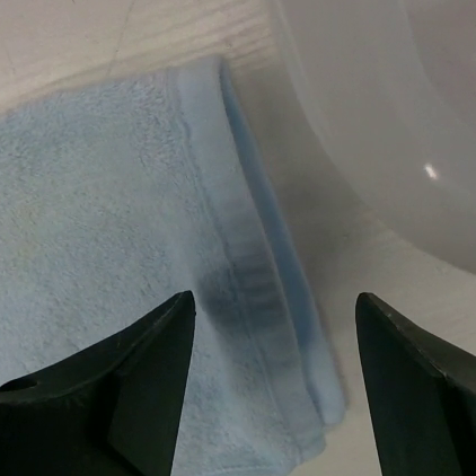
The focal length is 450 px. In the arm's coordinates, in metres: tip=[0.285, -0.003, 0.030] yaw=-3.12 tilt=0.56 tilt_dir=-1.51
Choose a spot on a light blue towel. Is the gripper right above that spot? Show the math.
Light blue towel: pixel (103, 199)
Going straight down, the gripper lands at: (276, 285)
Offset right in the picture ~ -0.062 m
Offset up in the picture ~ 0.031 m
Picture right, in the arm's axes = (cos(yaw), sin(yaw)) = (cos(-3.12), sin(-3.12)) = (-1.000, -0.022)
Picture up, in the arm's axes = (-sin(yaw), cos(yaw)) = (0.022, -1.000)
Move = offset right * picture right + offset up * picture up = -0.062 * (-1.000, -0.022) + 0.031 * (0.022, -1.000) = (0.063, -0.030) m
Goal = tip + move = (0.285, -0.003) + (0.063, -0.030) = (0.348, -0.033) m
Distance to move = sqrt(0.063**2 + (-0.030)**2) = 0.070 m
Lined up (within 0.02 m)? 0.070 >= 0.02, so no
